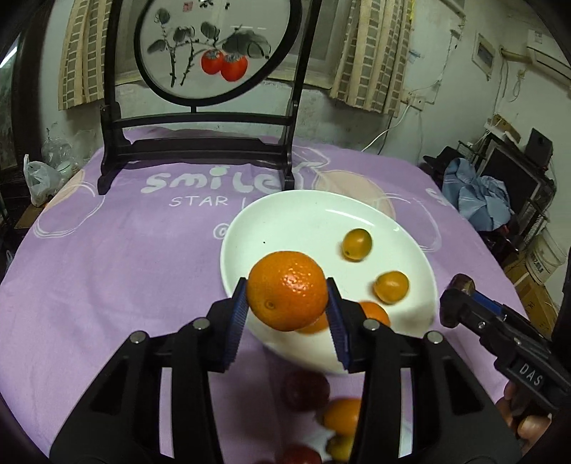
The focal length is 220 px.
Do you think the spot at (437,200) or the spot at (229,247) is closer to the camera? spot at (229,247)
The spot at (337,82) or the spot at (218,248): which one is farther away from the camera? spot at (337,82)
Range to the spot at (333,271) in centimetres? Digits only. 25.0
